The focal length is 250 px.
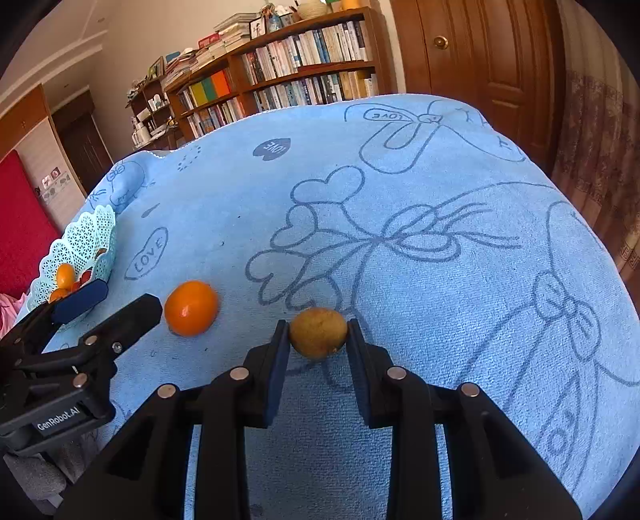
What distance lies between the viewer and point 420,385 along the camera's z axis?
0.223 feet

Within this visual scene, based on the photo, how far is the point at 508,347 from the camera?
104 millimetres

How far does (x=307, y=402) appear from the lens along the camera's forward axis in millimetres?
116

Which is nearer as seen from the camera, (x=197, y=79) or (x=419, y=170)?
(x=419, y=170)

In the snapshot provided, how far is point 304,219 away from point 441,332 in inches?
5.65

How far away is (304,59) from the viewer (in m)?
0.91

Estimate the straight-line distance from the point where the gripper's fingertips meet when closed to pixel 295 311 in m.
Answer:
0.03

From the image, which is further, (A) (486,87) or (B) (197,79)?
(B) (197,79)

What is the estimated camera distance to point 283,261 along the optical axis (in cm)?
18.7

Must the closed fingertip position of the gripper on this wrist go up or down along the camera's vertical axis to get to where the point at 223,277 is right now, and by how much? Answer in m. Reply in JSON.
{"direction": "up", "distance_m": 0.025}

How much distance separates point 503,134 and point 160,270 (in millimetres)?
1380

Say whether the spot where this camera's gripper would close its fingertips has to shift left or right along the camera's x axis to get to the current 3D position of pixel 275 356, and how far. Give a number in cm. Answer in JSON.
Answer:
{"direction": "left", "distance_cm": 1.8}

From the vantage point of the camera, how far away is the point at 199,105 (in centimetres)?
142.2

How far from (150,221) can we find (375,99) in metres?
0.44

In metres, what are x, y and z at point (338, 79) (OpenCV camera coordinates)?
(0.098, -0.876, 0.930)

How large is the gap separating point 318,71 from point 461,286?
1189 mm

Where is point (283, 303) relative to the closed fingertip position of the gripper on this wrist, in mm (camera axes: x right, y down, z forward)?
(-24, -10, 32)

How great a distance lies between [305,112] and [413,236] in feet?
1.20

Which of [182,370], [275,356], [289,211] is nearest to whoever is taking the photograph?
[275,356]

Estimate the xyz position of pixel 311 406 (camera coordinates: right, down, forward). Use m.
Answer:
(-0.003, 0.075, 0.114)

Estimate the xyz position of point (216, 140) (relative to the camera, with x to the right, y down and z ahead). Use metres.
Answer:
(-0.206, -0.251, 0.424)

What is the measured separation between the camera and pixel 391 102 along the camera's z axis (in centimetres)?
36.8

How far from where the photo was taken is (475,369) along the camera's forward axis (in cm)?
10.3

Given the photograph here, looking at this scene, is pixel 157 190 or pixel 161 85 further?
pixel 161 85

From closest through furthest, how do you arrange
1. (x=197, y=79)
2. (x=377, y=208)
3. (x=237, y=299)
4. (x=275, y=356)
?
(x=275, y=356) < (x=237, y=299) < (x=377, y=208) < (x=197, y=79)

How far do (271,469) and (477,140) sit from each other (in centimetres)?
39.3

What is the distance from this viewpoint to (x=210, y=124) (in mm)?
1503
